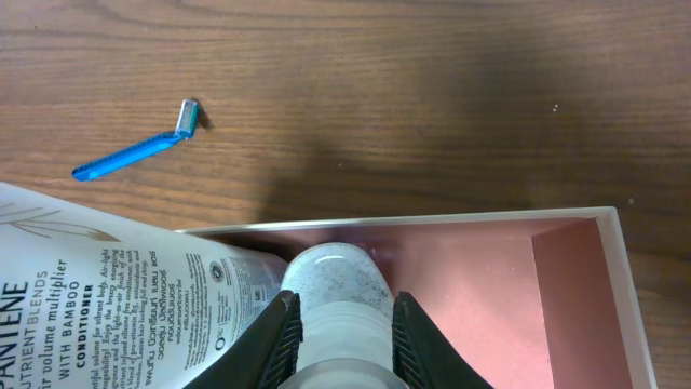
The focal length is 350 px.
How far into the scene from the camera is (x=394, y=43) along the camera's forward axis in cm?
26.3

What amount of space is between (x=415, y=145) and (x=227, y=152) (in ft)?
0.460

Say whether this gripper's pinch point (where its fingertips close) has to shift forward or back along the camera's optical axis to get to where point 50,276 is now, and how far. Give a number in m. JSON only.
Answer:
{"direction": "back", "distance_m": 0.018}

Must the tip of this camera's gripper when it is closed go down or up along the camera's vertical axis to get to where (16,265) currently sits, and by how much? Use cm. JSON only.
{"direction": "up", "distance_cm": 2.0}

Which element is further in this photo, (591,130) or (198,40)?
(198,40)

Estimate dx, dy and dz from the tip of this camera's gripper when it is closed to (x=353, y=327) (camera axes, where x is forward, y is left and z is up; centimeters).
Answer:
(0.1, -0.3, -0.2)

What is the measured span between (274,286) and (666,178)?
0.239m

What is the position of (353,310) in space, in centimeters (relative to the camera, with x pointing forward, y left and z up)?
(10.7, -0.3, -3.6)

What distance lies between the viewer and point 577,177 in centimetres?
21.9

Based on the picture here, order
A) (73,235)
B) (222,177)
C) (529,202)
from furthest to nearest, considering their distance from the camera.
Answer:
(222,177), (529,202), (73,235)

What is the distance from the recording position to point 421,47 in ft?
0.847

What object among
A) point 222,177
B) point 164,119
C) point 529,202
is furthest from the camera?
point 164,119

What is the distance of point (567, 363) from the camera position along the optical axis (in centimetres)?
17.7

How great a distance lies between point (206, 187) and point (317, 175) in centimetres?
8.6

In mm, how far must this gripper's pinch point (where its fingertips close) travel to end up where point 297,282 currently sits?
39

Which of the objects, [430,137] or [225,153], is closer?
[430,137]

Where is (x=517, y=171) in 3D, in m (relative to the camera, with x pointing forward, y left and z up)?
(0.226, -0.114, 0.014)

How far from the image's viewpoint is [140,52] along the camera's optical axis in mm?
305

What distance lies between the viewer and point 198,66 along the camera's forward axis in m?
0.290

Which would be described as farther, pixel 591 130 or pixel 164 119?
pixel 164 119

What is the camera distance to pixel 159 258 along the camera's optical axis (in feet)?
0.348

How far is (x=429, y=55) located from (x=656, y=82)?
0.477ft

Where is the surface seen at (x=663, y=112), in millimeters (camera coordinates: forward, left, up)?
(218, -202, 50)

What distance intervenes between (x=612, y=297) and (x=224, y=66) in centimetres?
28.9

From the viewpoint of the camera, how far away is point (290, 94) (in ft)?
0.881

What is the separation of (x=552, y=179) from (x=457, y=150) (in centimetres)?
6.1

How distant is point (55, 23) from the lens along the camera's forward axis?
0.331 metres
